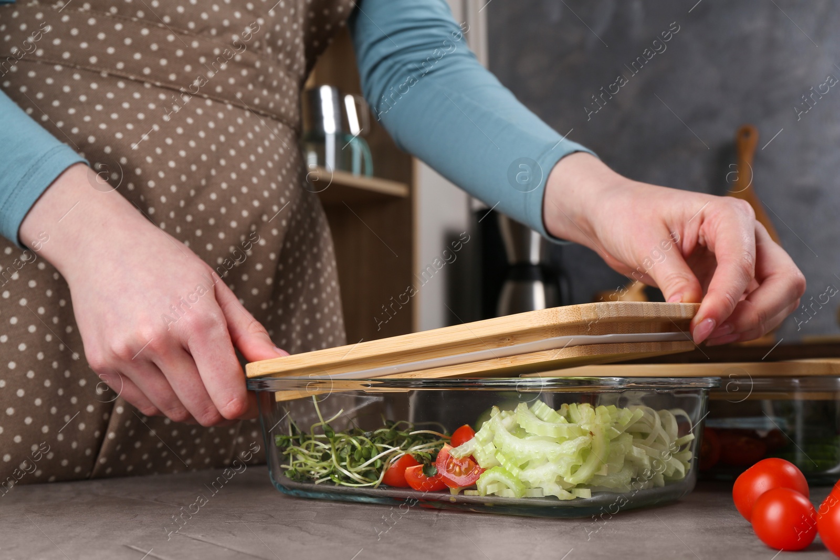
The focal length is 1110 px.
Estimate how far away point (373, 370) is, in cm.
52.3
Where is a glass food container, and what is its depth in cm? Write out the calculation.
Location: (510, 441)
Endpoints: (264, 437), (695, 444)
Size in pixels = √((695 - 264)² + (444 - 437)²) = 431 px
Actual size ≈ 19.5 cm
Distance from the camera = focal length × actual size / size in pixels = 1110 × 19.5 / 431 = 50.2 cm
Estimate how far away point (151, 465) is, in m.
0.680
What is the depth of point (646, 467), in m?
0.499
